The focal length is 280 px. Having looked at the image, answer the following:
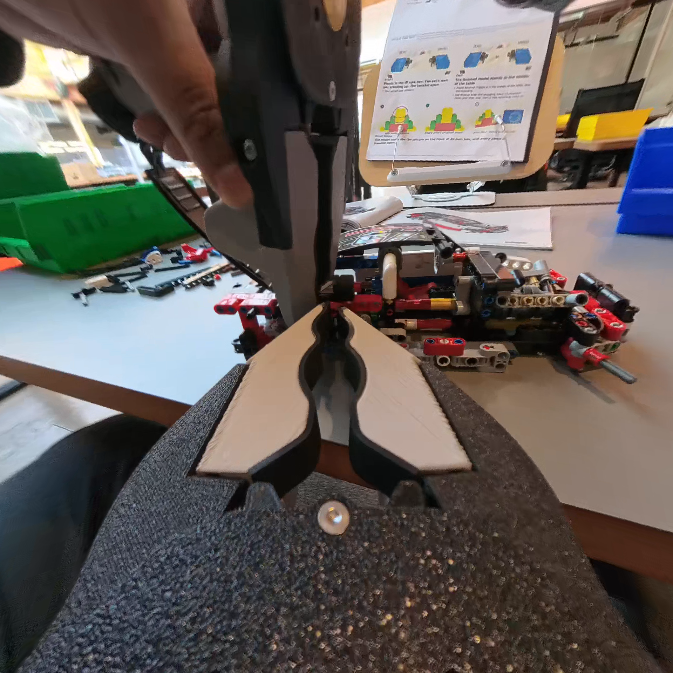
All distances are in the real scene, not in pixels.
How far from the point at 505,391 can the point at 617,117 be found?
208.4 centimetres

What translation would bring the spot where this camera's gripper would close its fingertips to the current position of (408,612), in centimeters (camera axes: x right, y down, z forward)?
(1.1, 5.4, -11.2)

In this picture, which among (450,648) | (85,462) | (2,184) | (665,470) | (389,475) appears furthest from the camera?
(2,184)

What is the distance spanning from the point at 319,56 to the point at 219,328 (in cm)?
19.9

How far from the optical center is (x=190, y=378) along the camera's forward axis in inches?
7.59

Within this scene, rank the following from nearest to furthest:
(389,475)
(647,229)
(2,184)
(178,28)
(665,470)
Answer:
(389,475), (178,28), (665,470), (647,229), (2,184)

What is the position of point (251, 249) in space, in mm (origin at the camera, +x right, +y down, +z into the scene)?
(-42, -43, 140)

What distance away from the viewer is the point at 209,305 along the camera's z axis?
29.1 cm

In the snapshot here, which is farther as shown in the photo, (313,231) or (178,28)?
(313,231)

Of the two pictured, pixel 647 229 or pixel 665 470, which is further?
pixel 647 229

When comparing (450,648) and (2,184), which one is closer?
(450,648)

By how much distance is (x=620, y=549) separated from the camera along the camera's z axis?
106mm

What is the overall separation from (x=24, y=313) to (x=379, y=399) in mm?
435

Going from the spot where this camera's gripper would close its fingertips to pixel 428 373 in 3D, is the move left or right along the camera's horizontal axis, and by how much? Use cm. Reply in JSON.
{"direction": "right", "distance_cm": 3.0}

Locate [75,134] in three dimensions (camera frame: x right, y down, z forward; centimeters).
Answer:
(-354.0, -273.6, 383.0)

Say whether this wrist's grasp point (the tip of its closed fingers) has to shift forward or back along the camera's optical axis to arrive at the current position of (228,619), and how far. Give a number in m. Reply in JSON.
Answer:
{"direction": "back", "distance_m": 0.113}

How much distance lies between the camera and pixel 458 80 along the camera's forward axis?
0.52 m

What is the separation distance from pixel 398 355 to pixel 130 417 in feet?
1.23

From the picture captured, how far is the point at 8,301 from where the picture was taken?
0.36 m

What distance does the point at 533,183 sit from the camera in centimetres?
167.9

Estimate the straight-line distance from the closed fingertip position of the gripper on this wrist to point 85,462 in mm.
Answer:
316

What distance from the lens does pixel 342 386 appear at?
17.2cm

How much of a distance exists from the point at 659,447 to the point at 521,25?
71.4 cm

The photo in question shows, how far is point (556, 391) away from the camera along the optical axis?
0.15m

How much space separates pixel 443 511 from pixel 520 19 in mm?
785

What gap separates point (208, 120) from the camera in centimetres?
10.2

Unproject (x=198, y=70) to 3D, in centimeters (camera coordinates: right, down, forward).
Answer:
(-4.7, -9.1, 9.7)
